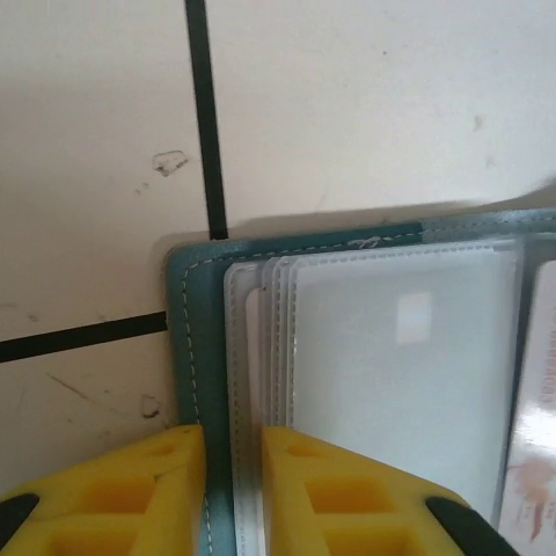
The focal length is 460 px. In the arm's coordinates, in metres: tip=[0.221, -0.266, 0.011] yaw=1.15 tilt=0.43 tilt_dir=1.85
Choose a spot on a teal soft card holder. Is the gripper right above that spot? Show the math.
Teal soft card holder: pixel (195, 266)
Where the gripper would land: (227, 444)
Error right in the picture: about -0.006 m
Error up in the picture: about 0.038 m
Picture right, in the arm's axes = (cos(yaw), sin(yaw)) = (cos(1.15), sin(1.15)) = (0.408, 0.913)
Picture up, in the arm's axes = (-sin(yaw), cos(yaw)) = (-0.913, 0.408)
Move = error right * picture right + error up * picture up = -0.006 * (0.408, 0.913) + 0.038 * (-0.913, 0.408) = (-0.037, 0.010) m
Goal = tip + move = (0.221, -0.266) + (-0.037, 0.010) = (0.184, -0.256) m
Length of the move = sqrt((-0.037)^2 + 0.010^2) = 0.038 m
Lined up (within 0.02 m)? 0.038 >= 0.02, so no
